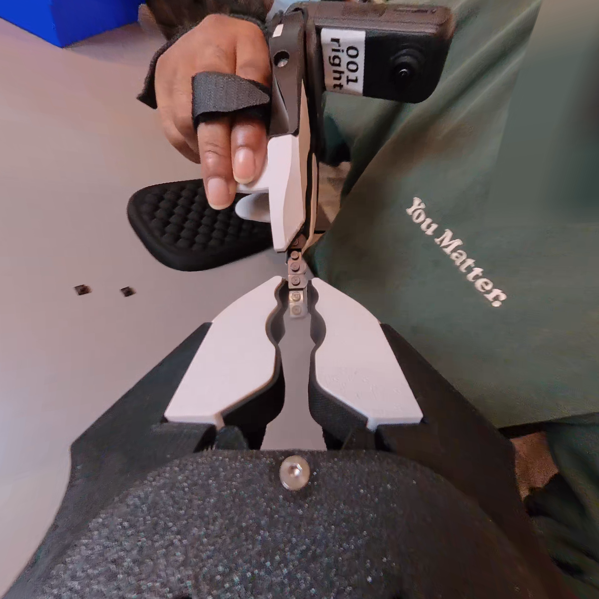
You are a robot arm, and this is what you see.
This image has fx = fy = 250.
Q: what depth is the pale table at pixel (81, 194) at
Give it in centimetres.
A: Close to 28.0 centimetres.
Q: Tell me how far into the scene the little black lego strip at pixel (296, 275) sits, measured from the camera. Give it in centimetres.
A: It's 13.9 centimetres away.
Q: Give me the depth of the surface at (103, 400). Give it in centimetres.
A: Estimated at 20.1 centimetres.
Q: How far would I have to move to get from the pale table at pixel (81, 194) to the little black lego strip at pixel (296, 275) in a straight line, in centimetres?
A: ~29.9 centimetres
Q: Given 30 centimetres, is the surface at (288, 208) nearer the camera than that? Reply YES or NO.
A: YES
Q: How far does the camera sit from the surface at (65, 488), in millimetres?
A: Around 170 millimetres.
